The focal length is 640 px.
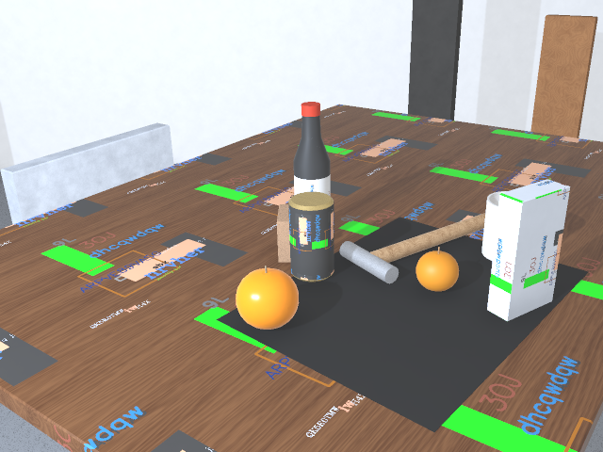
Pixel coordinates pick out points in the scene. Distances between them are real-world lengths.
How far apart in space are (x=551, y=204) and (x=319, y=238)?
0.314 m

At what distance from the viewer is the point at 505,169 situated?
139.0cm

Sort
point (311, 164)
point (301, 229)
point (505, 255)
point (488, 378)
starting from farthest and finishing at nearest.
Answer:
point (311, 164) > point (301, 229) > point (505, 255) > point (488, 378)

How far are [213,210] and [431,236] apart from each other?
0.425 m

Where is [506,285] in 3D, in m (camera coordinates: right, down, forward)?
(0.266, 0.078, 0.824)

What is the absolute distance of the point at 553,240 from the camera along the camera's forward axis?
0.833 m

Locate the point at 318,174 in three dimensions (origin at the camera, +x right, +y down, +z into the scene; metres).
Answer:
(0.028, -0.082, 1.020)

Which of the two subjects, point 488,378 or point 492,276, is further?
point 492,276

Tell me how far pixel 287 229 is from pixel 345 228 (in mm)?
170

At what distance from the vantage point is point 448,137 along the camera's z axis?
1.622 meters

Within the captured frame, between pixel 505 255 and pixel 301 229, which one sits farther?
pixel 301 229

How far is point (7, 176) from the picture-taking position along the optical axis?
1.871 metres

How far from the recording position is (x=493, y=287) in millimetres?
845

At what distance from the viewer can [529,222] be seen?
790 millimetres

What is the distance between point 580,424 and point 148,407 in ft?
1.514

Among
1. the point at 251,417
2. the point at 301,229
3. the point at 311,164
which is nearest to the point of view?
the point at 251,417

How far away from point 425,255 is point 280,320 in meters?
0.240

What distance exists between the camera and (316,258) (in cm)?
92.9

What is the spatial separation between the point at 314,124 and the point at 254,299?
0.334 m

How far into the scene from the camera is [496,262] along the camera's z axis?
0.830m

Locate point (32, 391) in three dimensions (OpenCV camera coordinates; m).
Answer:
(-0.310, 0.190, 0.732)

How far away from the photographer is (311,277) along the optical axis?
94.1 centimetres

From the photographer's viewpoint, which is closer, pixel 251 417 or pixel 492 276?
pixel 251 417
